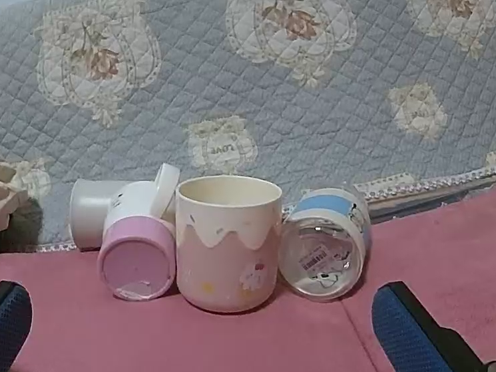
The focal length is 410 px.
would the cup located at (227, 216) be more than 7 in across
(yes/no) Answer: No.
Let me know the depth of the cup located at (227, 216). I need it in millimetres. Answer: ~283 mm.
